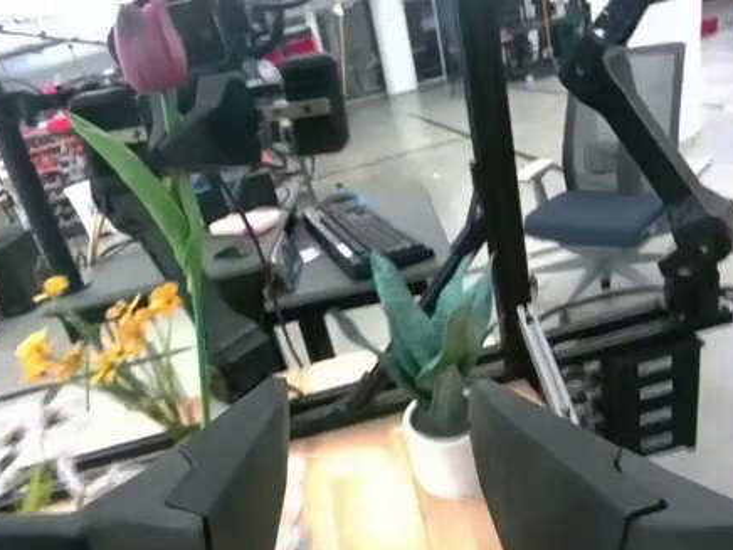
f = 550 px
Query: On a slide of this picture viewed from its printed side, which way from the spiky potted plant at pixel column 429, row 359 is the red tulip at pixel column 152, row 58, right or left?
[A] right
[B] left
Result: B
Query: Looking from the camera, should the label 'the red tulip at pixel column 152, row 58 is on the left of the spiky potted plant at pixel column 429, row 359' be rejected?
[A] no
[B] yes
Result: A
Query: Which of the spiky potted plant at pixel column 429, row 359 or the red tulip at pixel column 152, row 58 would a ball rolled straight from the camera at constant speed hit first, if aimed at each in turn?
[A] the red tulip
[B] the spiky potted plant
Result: A
